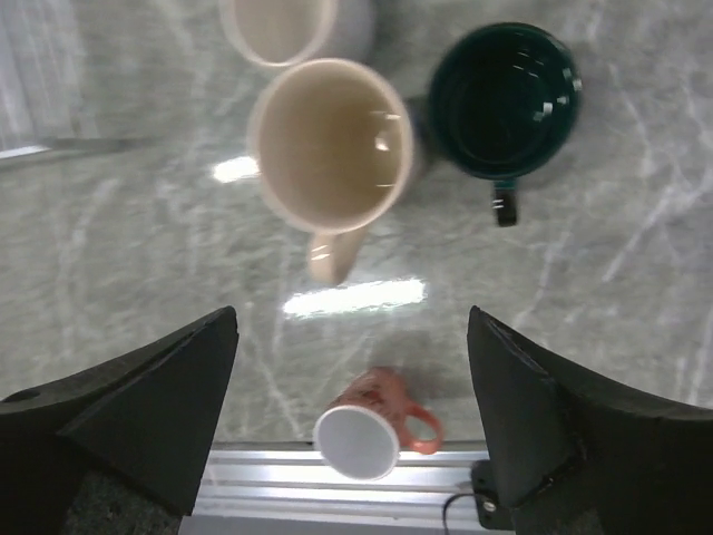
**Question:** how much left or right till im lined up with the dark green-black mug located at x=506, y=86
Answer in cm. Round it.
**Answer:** 11 cm to the right

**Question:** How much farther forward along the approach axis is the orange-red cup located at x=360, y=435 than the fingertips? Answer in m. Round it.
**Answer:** 0.04 m

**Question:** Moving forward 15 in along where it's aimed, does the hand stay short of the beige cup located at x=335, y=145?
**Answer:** no

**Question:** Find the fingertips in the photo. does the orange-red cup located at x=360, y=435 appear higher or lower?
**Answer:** lower

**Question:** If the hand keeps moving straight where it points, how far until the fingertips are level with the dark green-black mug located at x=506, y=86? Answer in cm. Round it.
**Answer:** 23 cm

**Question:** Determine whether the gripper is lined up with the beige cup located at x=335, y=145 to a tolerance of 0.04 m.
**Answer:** no

